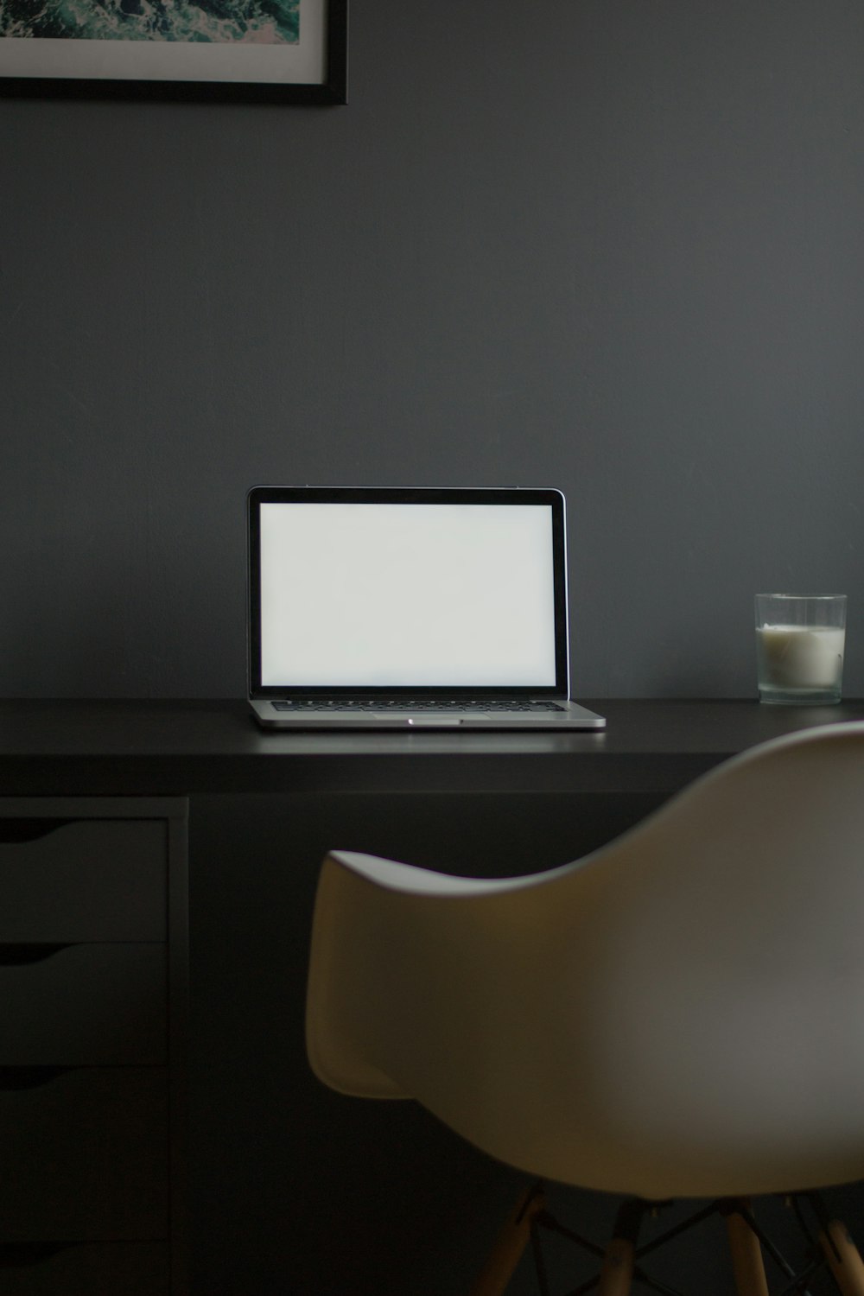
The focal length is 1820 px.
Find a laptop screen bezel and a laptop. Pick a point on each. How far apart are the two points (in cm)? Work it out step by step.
Laptop screen bezel: at (407, 497), depth ≈ 179.1 cm
Laptop: at (409, 608), depth ≈ 177.6 cm
Offset across the image ≈ 11.0 cm
Depth offset = 179.1 - 177.6 = 1.5 cm
Straight-line distance = √(offset across the image² + depth offset²) = √(11.0² + 1.5²) = 11.1 cm
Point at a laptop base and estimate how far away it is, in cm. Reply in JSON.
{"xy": [427, 717], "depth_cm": 163.3}
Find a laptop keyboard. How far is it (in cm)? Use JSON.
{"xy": [414, 705], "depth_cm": 172.3}
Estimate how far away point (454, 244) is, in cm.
189.9
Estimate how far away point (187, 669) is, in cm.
189.3
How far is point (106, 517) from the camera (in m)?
1.888
